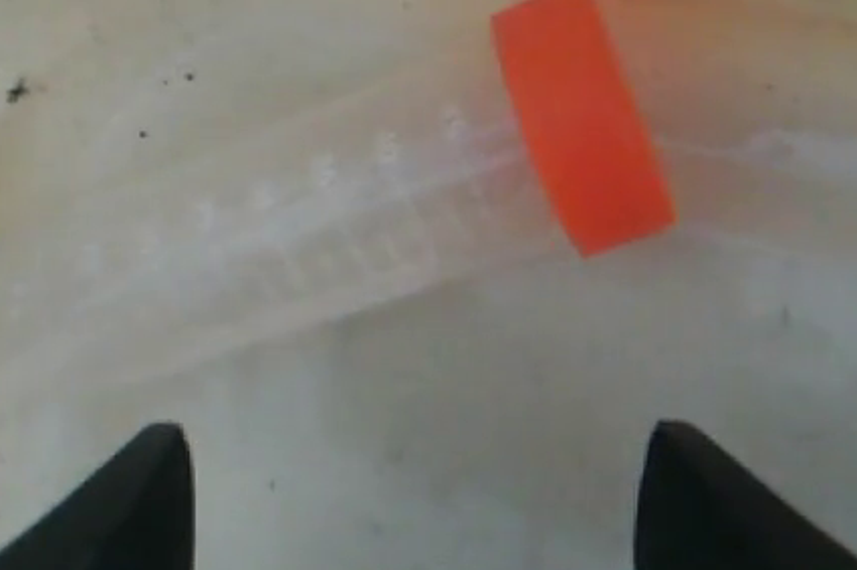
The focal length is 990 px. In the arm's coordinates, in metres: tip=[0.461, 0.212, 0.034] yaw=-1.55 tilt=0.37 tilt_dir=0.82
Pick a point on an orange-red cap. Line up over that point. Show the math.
Orange-red cap: at (589, 141)
Spot straight below the gripper: (474, 419)
Error right in the image: about 0.018 m
Error up in the image: about 0.043 m
Image right, in the arm's axes = (cos(yaw), sin(yaw)) = (cos(-1.55), sin(-1.55)) = (0.021, -1.000)
Image up, in the arm's axes = (-sin(yaw), cos(yaw)) = (1.000, 0.021)
Move = error right * image right + error up * image up = 0.018 * (0.021, -1.000) + 0.043 * (1.000, 0.021) = (0.043, -0.017) m
New position = tip + move = (0.461, 0.212) + (0.043, -0.017) = (0.504, 0.195) m
Length of the move = sqrt(0.043^2 + (-0.017)^2) = 0.046 m
Lined up to begin with (within 0.02 m)? 0.046 >= 0.02, so no
